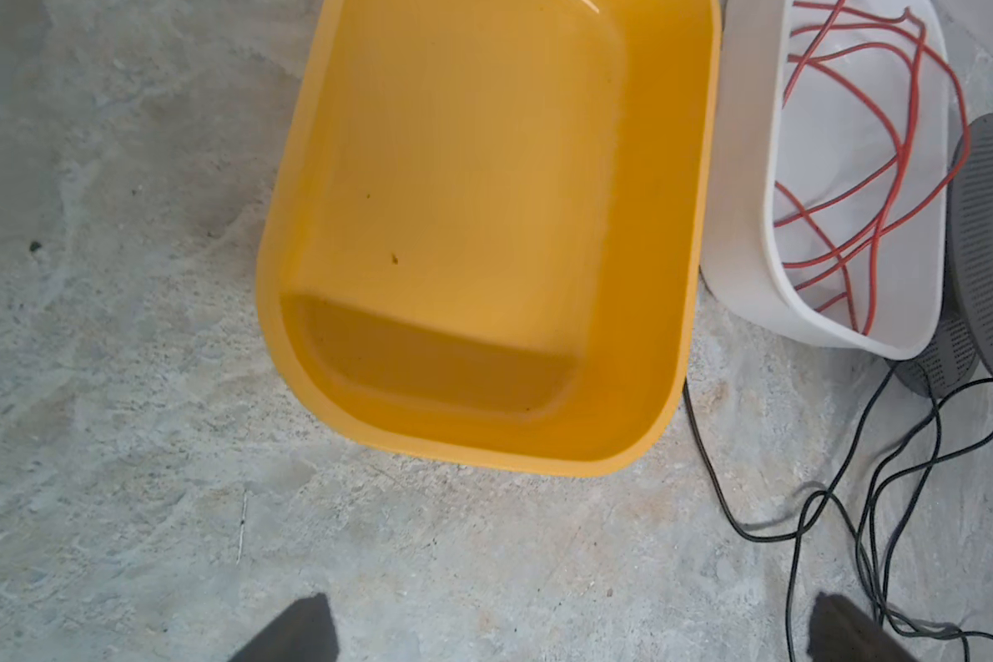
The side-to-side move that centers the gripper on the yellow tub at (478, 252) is 4 cm to the left.
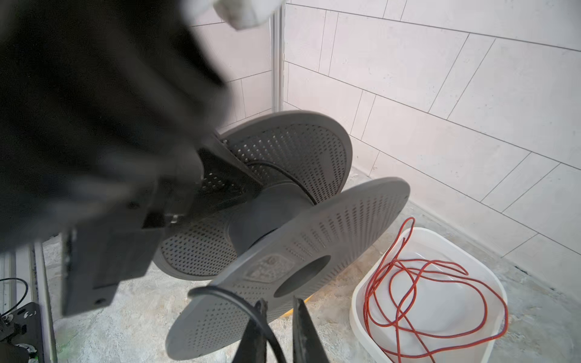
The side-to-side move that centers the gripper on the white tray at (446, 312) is 30 cm to the right.
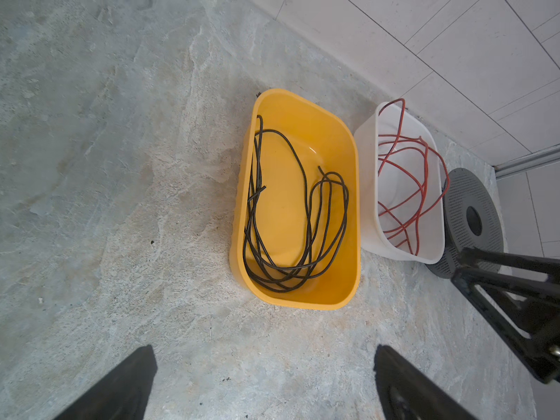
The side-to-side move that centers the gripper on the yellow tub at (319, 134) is 9 cm to the right.
